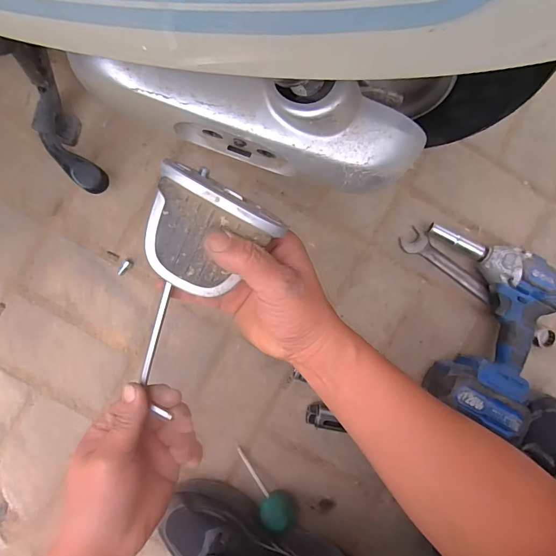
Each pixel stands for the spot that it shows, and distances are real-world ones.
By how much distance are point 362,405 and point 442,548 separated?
0.115m

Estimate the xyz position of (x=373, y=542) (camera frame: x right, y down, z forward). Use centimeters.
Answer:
(13.5, 37.2, 51.1)

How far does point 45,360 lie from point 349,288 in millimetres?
437

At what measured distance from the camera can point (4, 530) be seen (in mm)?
501

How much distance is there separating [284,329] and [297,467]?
1.169ft

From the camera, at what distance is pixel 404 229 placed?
0.520m

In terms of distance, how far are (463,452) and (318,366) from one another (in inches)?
4.35

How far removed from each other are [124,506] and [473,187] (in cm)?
56.2

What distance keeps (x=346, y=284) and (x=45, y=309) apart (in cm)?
42.2

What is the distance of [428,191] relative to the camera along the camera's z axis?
20.64 inches

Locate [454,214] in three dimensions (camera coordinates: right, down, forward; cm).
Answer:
(25.5, -9.1, 52.7)

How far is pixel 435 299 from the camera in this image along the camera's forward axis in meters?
0.520

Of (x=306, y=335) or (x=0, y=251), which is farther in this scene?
(x=0, y=251)

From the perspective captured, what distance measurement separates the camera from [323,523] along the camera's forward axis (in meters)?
0.509

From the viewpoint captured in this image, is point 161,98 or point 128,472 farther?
point 128,472

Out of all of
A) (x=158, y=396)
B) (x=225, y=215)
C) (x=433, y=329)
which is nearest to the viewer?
(x=225, y=215)

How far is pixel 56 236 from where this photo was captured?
1.663ft

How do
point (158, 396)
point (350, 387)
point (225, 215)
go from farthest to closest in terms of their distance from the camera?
point (158, 396), point (350, 387), point (225, 215)

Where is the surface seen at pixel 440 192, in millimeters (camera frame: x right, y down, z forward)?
(235, -124, 526)

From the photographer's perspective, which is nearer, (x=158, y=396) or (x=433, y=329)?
(x=158, y=396)

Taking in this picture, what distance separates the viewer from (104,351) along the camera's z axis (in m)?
0.508

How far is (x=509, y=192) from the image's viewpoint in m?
0.531

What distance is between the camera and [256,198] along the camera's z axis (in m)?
0.524
